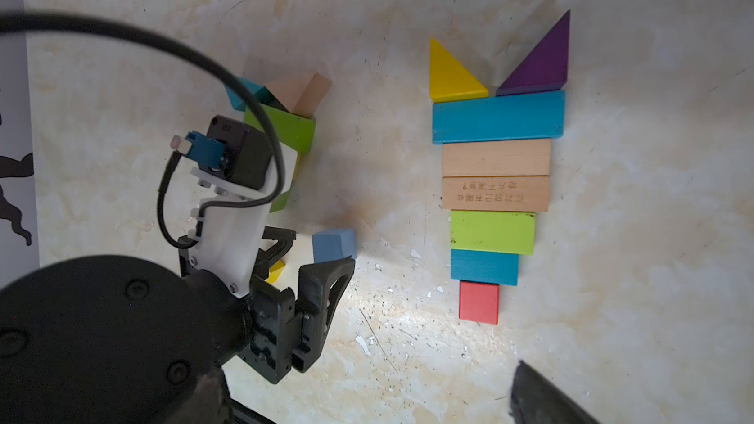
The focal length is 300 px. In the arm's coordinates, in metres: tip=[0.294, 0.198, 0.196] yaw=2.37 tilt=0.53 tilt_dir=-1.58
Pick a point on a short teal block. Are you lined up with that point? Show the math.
Short teal block: at (484, 266)
Spot straight below the gripper: (448, 262)
Offset right in the picture: about 0.030 m
Offset up in the picture: about 0.002 m
Picture right, in the arm's axes = (cos(yaw), sin(yaw)) = (cos(2.37), sin(2.37)) = (-0.717, 0.697)
Picture up, in the arm's axes = (-sin(yaw), cos(yaw)) = (-0.697, -0.717)
Move = offset right * picture right + offset up * picture up = 0.030 * (-0.717, 0.697) + 0.002 * (-0.697, -0.717) = (-0.023, 0.019) m
New position = tip + move = (0.294, 0.198) + (-0.023, 0.019) = (0.271, 0.217) m
Distance to move = sqrt((-0.023)^2 + 0.019^2) = 0.030 m
Lined up (within 0.02 m)? 0.030 >= 0.02, so no
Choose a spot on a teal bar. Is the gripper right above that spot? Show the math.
Teal bar: at (498, 116)
Spot straight below the gripper: (448, 262)
Offset right in the picture: about 0.035 m
Offset up in the picture: about 0.108 m
Picture right, in the arm's axes = (cos(yaw), sin(yaw)) = (cos(2.37), sin(2.37)) = (-0.717, 0.697)
Picture up, in the arm's axes = (-sin(yaw), cos(yaw)) = (-0.697, -0.717)
Move = offset right * picture right + offset up * picture up = 0.035 * (-0.717, 0.697) + 0.108 * (-0.697, -0.717) = (-0.100, -0.053) m
New position = tip + move = (0.294, 0.198) + (-0.100, -0.053) = (0.194, 0.145) m
Distance to move = sqrt((-0.100)^2 + (-0.053)^2) = 0.113 m
Lined up (within 0.02 m)? 0.113 >= 0.02, so no
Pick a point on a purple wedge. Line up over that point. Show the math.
Purple wedge: at (541, 59)
Spot straight below the gripper: (448, 262)
Offset right in the picture: about 0.061 m
Offset up in the picture: about 0.138 m
Picture right, in the arm's axes = (cos(yaw), sin(yaw)) = (cos(2.37), sin(2.37)) = (-0.717, 0.697)
Picture up, in the arm's axes = (-sin(yaw), cos(yaw)) = (-0.697, -0.717)
Move = offset right * picture right + offset up * picture up = 0.061 * (-0.717, 0.697) + 0.138 * (-0.697, -0.717) = (-0.140, -0.056) m
New position = tip + move = (0.294, 0.198) + (-0.140, -0.056) = (0.154, 0.142) m
Distance to move = sqrt((-0.140)^2 + (-0.056)^2) = 0.151 m
Lined up already (within 0.02 m)? 0.151 >= 0.02, so no
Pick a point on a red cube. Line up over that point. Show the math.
Red cube: at (479, 301)
Spot straight below the gripper: (448, 262)
Offset right in the picture: about 0.027 m
Offset up in the picture: about -0.025 m
Picture right, in the arm's axes = (cos(yaw), sin(yaw)) = (cos(2.37), sin(2.37)) = (-0.717, 0.697)
Picture up, in the arm's axes = (-sin(yaw), cos(yaw)) = (-0.697, -0.717)
Move = offset right * picture right + offset up * picture up = 0.027 * (-0.717, 0.697) + (-0.025) * (-0.697, -0.717) = (-0.002, 0.037) m
New position = tip + move = (0.294, 0.198) + (-0.002, 0.037) = (0.292, 0.235) m
Distance to move = sqrt((-0.002)^2 + 0.037^2) = 0.037 m
Lined up already (within 0.02 m)? 0.037 >= 0.02, so no
